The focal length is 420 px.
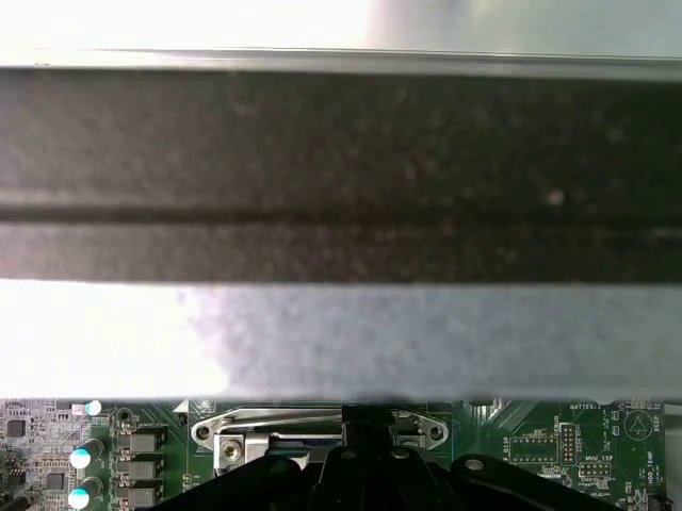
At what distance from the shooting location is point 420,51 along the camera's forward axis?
0.642 feet

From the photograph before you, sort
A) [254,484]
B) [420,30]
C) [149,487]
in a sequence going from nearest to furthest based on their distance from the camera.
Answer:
[254,484] → [149,487] → [420,30]

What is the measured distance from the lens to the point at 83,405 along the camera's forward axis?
0.163 m

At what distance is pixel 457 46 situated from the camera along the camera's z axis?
0.196 meters

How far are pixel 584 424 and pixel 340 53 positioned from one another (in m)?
0.194

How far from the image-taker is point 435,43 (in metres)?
0.196

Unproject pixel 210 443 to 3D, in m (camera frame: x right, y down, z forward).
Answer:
(-0.052, 0.073, 0.167)

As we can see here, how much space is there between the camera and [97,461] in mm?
167

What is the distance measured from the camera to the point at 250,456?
0.162 m

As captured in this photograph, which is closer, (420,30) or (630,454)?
(630,454)

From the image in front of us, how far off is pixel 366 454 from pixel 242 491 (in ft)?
0.149

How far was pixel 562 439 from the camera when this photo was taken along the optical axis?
0.172 meters

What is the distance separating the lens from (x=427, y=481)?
0.132 meters

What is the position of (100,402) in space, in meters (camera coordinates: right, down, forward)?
(-0.094, 0.055, 0.162)

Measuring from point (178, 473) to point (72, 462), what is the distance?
39 millimetres

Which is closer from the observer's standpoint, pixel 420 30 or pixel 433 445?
pixel 433 445

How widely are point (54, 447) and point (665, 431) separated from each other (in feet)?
0.822

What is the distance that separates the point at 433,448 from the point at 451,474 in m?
0.028

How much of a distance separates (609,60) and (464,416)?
18.2cm

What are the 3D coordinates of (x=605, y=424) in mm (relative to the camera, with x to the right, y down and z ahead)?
(110, 68, 173)

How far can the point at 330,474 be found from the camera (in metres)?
0.132

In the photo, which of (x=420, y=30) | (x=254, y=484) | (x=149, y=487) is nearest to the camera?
(x=254, y=484)

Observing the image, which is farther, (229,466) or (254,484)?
(229,466)
